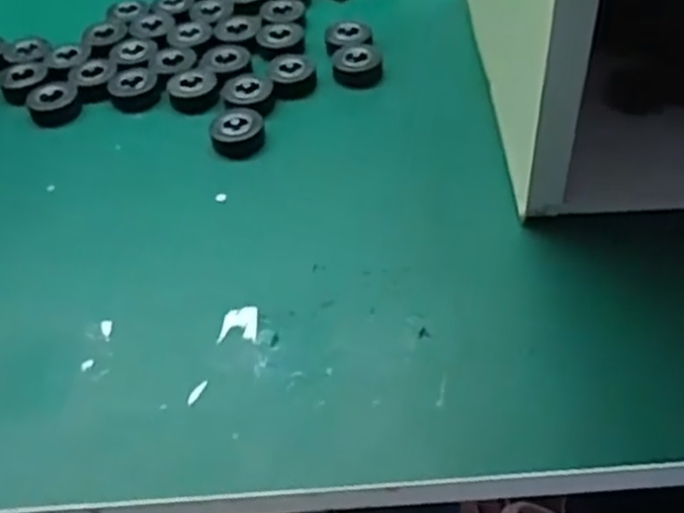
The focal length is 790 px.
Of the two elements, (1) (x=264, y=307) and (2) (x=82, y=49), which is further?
(2) (x=82, y=49)

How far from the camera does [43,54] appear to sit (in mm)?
678

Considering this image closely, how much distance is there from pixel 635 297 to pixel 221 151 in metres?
0.297

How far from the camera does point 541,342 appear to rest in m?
0.435

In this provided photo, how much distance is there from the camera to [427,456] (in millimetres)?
387

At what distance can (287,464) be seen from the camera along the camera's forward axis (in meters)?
0.392

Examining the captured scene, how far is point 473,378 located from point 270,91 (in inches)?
11.86

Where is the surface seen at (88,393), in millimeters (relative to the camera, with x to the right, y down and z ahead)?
(-136, 74, 427)

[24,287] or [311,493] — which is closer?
[311,493]

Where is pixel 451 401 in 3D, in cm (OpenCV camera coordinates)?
(5.6, 7.5, 40.7)

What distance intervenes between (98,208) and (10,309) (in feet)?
0.331

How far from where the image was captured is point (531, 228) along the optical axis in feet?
1.617

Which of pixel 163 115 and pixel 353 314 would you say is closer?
pixel 353 314

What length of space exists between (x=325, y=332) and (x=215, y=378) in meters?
0.065

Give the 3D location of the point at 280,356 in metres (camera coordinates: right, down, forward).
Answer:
(-0.034, 0.055, 0.435)

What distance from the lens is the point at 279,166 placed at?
0.557 m

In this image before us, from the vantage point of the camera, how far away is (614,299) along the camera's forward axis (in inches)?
18.06

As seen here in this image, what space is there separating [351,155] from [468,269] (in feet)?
0.451

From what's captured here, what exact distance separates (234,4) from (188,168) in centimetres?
22.6

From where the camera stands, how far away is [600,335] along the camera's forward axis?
17.36 inches

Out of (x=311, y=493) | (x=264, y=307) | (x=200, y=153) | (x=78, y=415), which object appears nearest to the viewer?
(x=311, y=493)

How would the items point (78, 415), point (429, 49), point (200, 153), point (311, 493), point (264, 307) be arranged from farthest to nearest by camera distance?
point (429, 49) > point (200, 153) > point (264, 307) > point (78, 415) > point (311, 493)

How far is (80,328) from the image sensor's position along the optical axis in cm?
46.0
